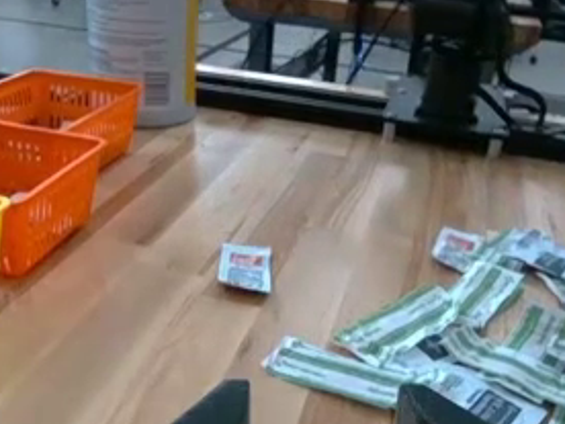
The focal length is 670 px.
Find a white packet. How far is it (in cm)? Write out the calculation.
Pixel: (244, 261)
Opposite edges: (220, 266), (269, 270)
Apparent size = sqrt((269 - 220)^2 + (270 - 266)^2) = 49 px
Real size ≈ 3.2 cm
Depth = focal length * real size / apparent size = 670 * 3.2 / 49 = 43.8 cm
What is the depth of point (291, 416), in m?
0.317
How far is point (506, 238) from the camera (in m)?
0.492
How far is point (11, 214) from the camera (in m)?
0.367
